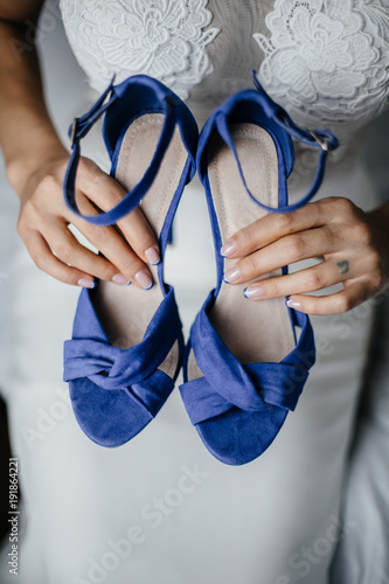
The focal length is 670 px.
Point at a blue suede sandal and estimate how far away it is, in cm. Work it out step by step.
Pixel: (236, 327)
Endpoints: (240, 464), (257, 85)
Apparent size = √((257 − 240)² + (464 − 85)²) = 379 px
True size ≈ 23.5 cm
Distance from the camera = focal length × true size ÷ apparent size = 670 × 23.5 ÷ 379 = 41.5 cm
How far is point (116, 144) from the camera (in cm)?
43.7
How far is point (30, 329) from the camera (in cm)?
52.4
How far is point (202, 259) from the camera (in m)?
0.53
